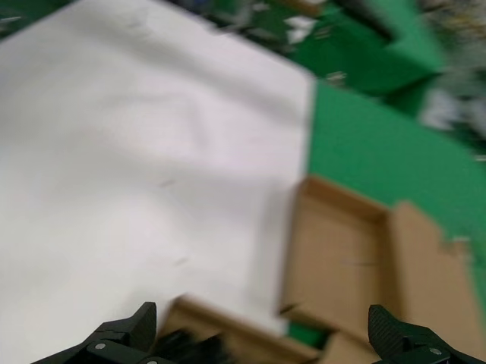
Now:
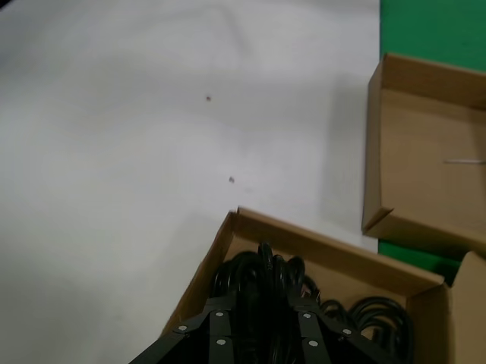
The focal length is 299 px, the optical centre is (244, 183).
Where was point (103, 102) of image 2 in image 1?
[72, 174]
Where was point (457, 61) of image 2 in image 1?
[356, 178]
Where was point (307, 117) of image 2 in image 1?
[245, 211]
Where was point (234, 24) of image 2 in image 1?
[196, 116]
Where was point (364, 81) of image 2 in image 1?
[290, 184]
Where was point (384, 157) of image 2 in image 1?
[298, 253]
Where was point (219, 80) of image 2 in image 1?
[178, 168]
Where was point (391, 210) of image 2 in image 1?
[296, 305]
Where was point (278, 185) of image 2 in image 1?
[217, 270]
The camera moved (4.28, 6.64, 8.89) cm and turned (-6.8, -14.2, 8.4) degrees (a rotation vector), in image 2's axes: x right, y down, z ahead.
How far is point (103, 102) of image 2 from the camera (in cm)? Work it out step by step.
Match in image 1: (72, 174)
Lens distortion: small
Without the rotation = (72, 174) rotated by (6.8, 14.2, -8.4) degrees = (157, 159)
Parallax in y = 159 - 102 = 57 px
Pixels from centre = 159 - 183 = -24 px
Depth = (focal length * move down - pixels from centre * move ahead) / parallax = (299 * 6.64 - (-24) * 8.89) / 57 = (1985.36 - (-213.36)) / 57 = 2198.72 / 57 = 38.6 cm
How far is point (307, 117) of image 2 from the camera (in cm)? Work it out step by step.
Match in image 1: (245, 211)
Lens distortion: small
Without the rotation = (245, 211) rotated by (6.8, 14.2, -8.4) degrees = (322, 170)
Parallax in y = 170 - 117 = 53 px
Pixels from centre = 170 - 183 = -13 px
Depth = (focal length * move down - pixels from centre * move ahead) / parallax = (299 * 6.64 - (-13) * 8.89) / 53 = (1985.36 - (-115.57)) / 53 = 2100.93 / 53 = 39.6 cm
